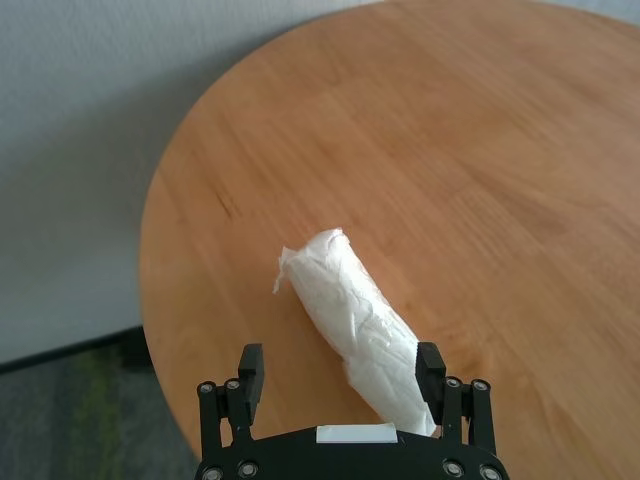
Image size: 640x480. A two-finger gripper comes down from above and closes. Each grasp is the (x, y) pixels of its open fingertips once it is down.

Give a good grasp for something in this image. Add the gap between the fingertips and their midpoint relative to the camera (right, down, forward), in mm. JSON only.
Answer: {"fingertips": [[305, 347], [392, 296]], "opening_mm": 66, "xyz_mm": [23, 50, 252]}

